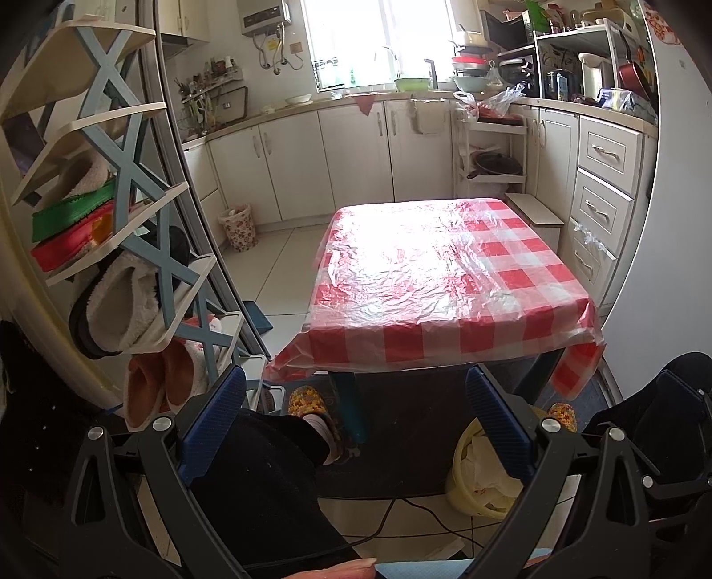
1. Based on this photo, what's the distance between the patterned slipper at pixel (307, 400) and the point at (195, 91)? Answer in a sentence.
distance from the patterned slipper at pixel (307, 400) to the point at (195, 91) is roughly 2.27 metres
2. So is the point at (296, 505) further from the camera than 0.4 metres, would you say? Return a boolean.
False
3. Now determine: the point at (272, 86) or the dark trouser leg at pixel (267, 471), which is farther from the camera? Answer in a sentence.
As for the point at (272, 86) and the dark trouser leg at pixel (267, 471), the farther away is the point at (272, 86).
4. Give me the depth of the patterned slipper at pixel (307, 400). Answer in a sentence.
Measured from the camera, the patterned slipper at pixel (307, 400) is 0.70 metres away.
